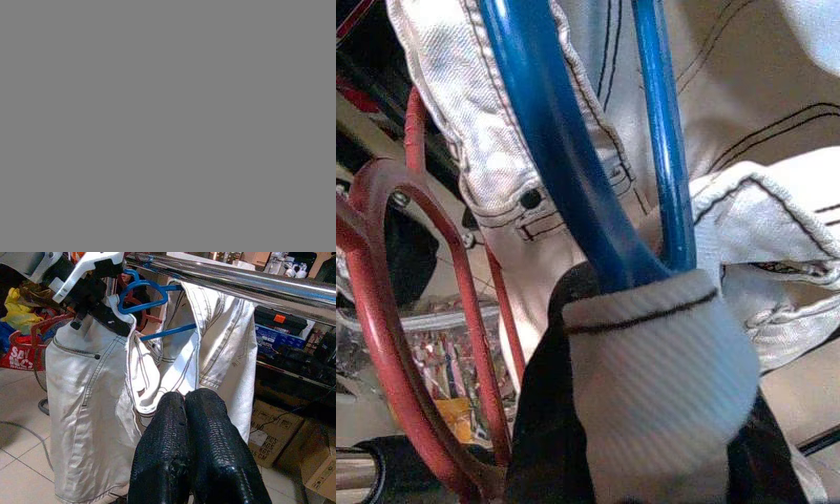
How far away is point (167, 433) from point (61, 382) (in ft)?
1.332

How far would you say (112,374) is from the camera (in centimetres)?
42.3

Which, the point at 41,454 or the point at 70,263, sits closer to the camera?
the point at 70,263

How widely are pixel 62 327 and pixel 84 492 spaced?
15.56 inches

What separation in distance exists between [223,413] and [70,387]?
396 mm

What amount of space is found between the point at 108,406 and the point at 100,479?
8.58 inches

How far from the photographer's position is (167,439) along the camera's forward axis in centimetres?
6.1

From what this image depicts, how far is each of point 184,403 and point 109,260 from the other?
277mm

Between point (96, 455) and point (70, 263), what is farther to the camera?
point (96, 455)

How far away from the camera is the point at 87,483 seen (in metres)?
0.512

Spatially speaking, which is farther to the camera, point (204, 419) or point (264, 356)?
point (264, 356)

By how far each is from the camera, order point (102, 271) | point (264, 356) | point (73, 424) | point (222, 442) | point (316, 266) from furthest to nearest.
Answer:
point (316, 266), point (264, 356), point (73, 424), point (102, 271), point (222, 442)

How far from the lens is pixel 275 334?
1.060m

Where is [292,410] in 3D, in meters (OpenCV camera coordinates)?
(0.634, 0.179, 1.066)

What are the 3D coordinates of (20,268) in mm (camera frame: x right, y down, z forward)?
(-199, -144, 287)

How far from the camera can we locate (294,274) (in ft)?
4.247

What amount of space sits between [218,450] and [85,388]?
0.397m

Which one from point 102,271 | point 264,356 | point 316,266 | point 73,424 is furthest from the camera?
point 316,266

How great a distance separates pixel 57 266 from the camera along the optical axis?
0.985 ft

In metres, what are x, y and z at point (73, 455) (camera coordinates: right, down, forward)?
(-0.207, 0.179, 0.465)

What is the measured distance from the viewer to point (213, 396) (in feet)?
0.278

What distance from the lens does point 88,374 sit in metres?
0.408

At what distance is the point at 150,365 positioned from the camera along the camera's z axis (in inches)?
14.49
